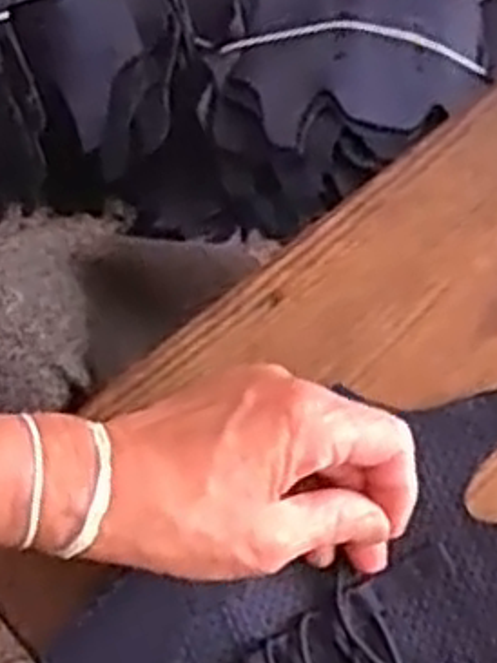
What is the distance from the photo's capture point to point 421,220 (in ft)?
1.682

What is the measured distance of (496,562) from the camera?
46.4 cm

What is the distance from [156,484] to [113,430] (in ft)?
0.084

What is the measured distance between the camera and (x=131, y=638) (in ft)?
1.424

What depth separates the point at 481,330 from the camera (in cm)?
49.8

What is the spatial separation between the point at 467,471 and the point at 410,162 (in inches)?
5.51

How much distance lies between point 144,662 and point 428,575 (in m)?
0.116

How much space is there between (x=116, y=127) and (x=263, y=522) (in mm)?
499

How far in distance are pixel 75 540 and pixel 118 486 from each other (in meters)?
0.022

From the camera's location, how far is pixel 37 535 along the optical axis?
36.6 centimetres

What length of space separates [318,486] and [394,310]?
0.344ft

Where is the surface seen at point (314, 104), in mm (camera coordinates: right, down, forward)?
(45, -157, 823)

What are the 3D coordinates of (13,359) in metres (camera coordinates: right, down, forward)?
(-0.092, 0.011, 0.453)

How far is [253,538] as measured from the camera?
38.6 cm

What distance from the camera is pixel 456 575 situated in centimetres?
46.0

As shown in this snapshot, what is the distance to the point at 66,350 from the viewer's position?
47.7 cm

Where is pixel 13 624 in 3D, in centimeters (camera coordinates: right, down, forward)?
(-9.0, 11.2, 44.0)

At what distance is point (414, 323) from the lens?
0.497 m
